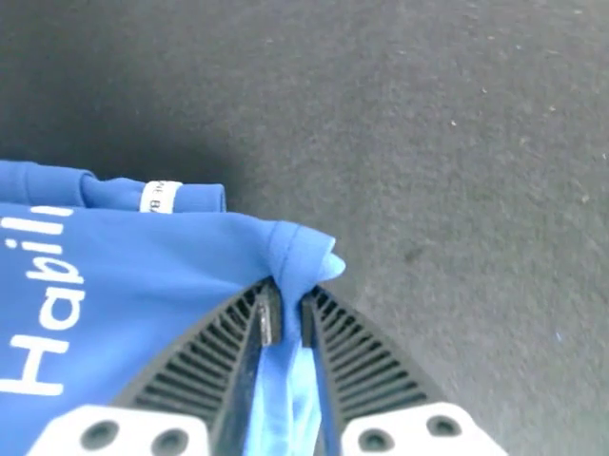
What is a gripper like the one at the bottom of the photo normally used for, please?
Grasping and holding objects.
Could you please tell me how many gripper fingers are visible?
Two gripper fingers.
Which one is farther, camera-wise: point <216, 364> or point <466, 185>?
point <466, 185>
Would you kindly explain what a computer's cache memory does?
It keeps frequently used data close to the processor so it can be accessed quickly.
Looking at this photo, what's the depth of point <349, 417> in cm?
8
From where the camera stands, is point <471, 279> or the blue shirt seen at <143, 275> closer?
blue shirt seen at <143, 275>
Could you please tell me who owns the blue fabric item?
I'm afraid the photo can't tell me who owns it.
